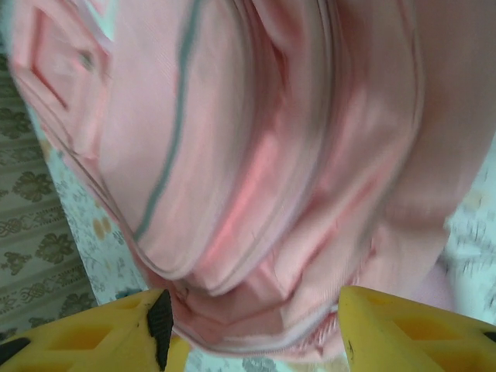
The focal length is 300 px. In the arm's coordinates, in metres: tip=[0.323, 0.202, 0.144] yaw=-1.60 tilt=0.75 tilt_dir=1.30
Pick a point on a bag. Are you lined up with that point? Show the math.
Bag: at (304, 198)
Spot straight below the gripper: (341, 236)
Offset right in the image ~ -0.020 m
Offset up in the image ~ 0.014 m
Image right, in the arm's axes = (cos(yaw), sin(yaw)) = (cos(-1.60), sin(-1.60)) = (-0.029, -1.000)
Image up, in the arm's axes = (-sin(yaw), cos(yaw)) = (1.000, -0.029)
Move = offset right * image right + offset up * image up = -0.020 * (-0.029, -1.000) + 0.014 * (1.000, -0.029) = (0.015, 0.020) m
New position = tip + move = (0.323, 0.202) + (0.015, 0.020) = (0.338, 0.222) m
Length of the move = sqrt(0.015**2 + 0.020**2) = 0.025 m
Lined up (within 0.02 m)? 0.025 >= 0.02, so no
